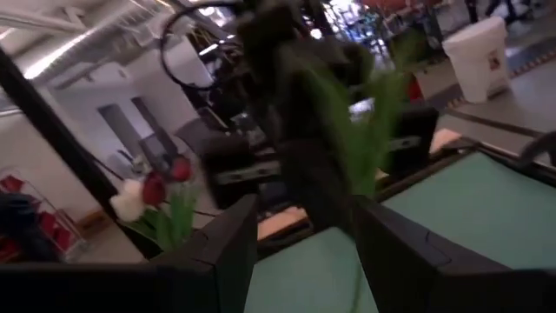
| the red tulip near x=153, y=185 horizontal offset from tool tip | 18.9 centimeters to the left. |
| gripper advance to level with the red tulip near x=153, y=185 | 25.8 centimeters. |
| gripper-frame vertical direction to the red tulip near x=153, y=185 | Down. |
